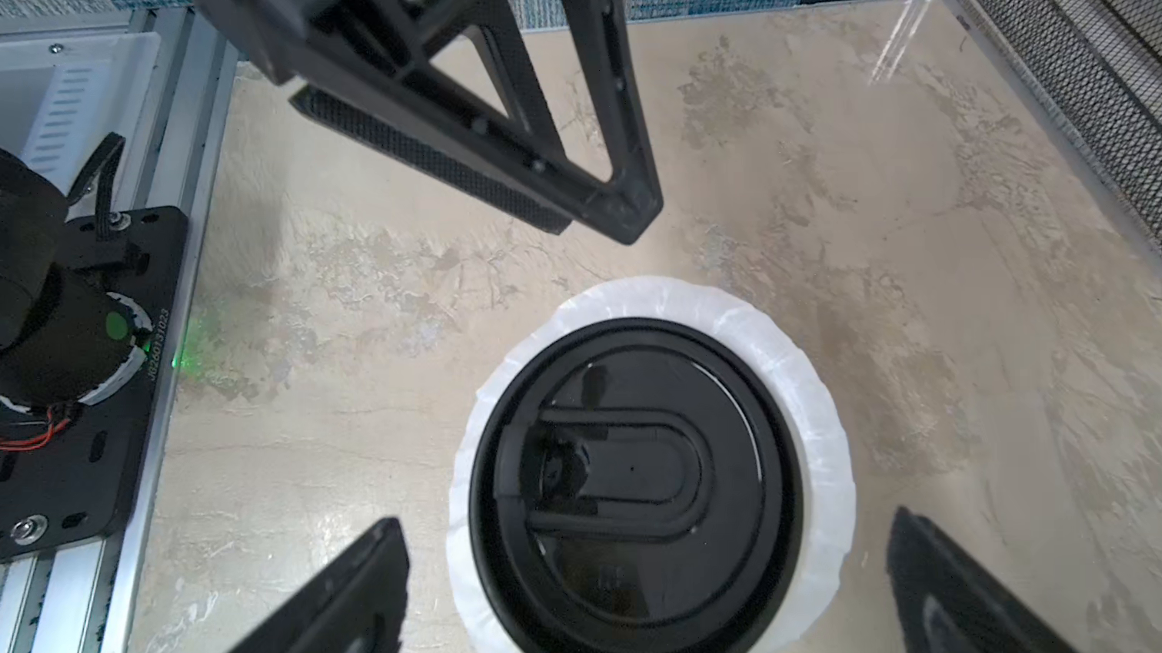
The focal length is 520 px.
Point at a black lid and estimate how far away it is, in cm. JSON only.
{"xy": [638, 512], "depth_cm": 13.5}
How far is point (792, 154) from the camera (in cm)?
44.8
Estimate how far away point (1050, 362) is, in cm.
37.2
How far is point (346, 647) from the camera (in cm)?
7.7
